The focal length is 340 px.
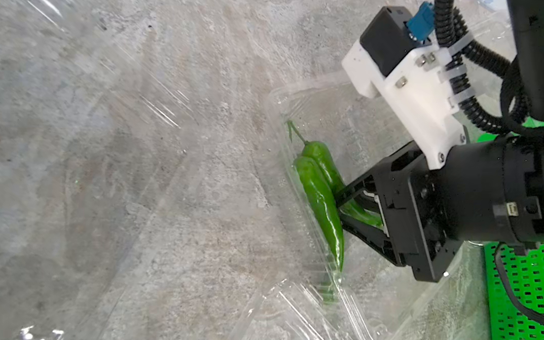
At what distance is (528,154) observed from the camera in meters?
0.148

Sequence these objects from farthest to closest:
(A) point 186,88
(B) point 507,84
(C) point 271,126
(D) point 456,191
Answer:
(C) point 271,126, (A) point 186,88, (D) point 456,191, (B) point 507,84

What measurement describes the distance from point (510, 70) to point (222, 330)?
214 mm

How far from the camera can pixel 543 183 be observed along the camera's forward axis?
5.58 inches

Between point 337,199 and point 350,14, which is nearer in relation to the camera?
point 337,199

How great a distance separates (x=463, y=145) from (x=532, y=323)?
0.736ft

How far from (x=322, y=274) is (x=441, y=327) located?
0.147m

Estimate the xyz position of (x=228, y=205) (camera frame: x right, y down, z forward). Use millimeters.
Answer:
(-27, 23, 244)

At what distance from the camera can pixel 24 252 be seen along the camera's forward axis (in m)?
0.195

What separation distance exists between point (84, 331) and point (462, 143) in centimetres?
22.6

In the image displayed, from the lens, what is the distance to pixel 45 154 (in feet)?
0.687

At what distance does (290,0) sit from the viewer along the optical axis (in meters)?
0.319

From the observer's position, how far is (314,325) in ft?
0.818

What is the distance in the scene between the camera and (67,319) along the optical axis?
0.639ft

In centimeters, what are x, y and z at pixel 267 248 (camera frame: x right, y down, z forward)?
(-0.1, 5.2, 24.9)

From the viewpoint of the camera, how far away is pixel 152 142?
23.4 centimetres

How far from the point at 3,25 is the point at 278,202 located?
0.592 feet

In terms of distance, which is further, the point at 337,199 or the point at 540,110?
the point at 337,199

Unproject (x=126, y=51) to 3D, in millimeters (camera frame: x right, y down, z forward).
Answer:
(-89, -71, 242)

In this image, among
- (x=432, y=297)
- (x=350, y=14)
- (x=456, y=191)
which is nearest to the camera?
(x=456, y=191)

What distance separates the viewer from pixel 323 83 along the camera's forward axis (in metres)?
0.312

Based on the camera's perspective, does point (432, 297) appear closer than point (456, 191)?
No

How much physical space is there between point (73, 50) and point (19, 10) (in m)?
0.030
